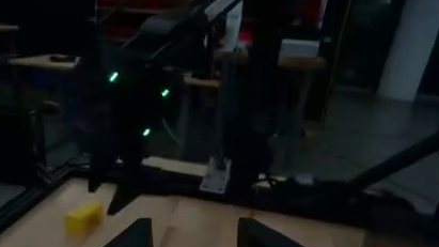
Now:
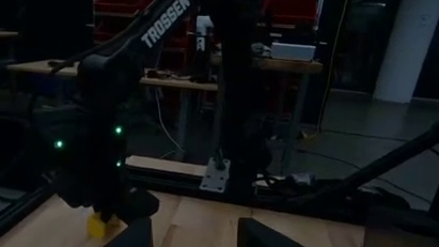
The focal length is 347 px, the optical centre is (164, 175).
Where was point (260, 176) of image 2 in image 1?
[261, 177]
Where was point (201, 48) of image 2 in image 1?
[205, 44]
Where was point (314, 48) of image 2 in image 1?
[318, 44]
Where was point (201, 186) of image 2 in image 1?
[201, 187]
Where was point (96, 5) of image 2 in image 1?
[98, 0]
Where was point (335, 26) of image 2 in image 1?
[340, 22]
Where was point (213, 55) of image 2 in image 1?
[215, 50]
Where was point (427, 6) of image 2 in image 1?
[434, 2]
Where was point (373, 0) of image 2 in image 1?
out of view
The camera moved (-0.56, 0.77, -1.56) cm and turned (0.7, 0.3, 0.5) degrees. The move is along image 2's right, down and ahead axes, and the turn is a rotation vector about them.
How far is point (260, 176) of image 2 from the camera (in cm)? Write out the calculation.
Same point in image 1: (261, 177)
Lens distortion: small
With the camera's turn undone = (261, 177) rotated by (-0.7, -0.3, -0.5) degrees = (259, 180)
Shift in y = 180 - 176 = 4 px, too small to triangulate
Estimated depth: about 73.6 cm
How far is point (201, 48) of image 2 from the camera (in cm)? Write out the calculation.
Same point in image 1: (205, 44)
Lens distortion: small
With the camera's turn undone = (205, 44) rotated by (-0.7, -0.3, -0.5) degrees = (202, 49)
Shift in x = 202 - 201 = 1 px, too small to triangulate
Estimated depth: about 271.6 cm
